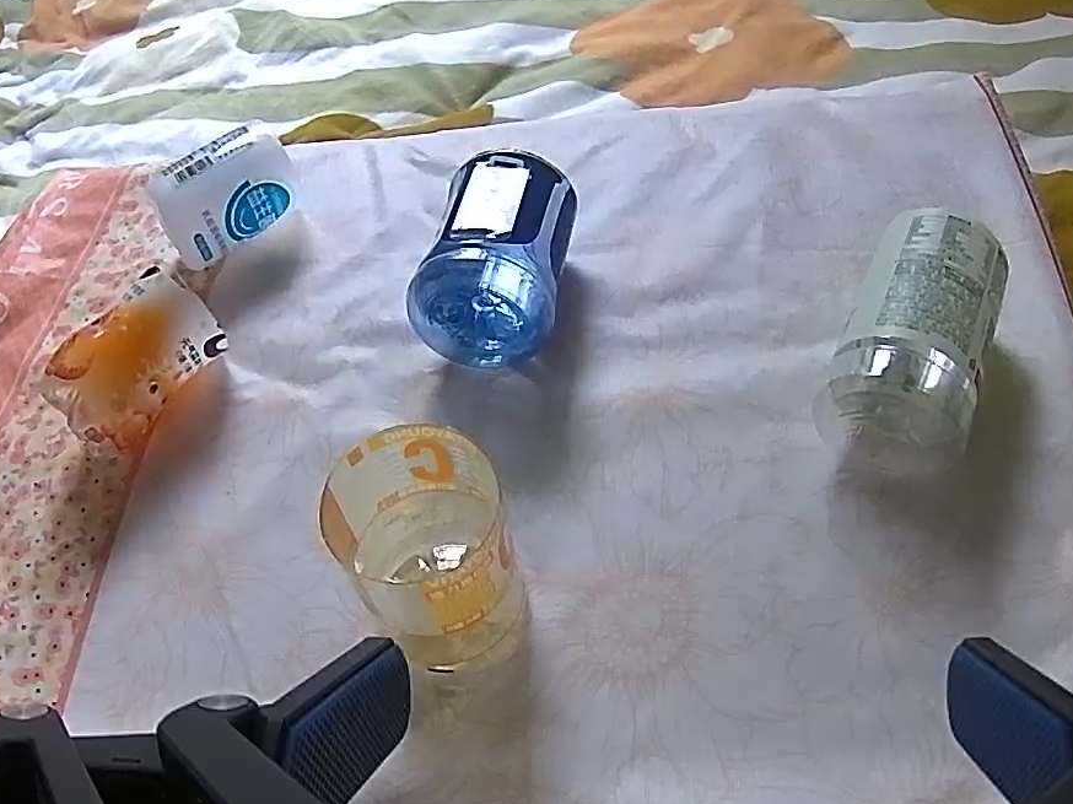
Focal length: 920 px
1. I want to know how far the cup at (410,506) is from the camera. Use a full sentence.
The distance between the camera and the cup at (410,506) comes out to 28 centimeters.
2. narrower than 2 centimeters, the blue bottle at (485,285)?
No.
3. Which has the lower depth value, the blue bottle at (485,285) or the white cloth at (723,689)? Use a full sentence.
Of the blue bottle at (485,285) and the white cloth at (723,689), nearest the camera position is the white cloth.
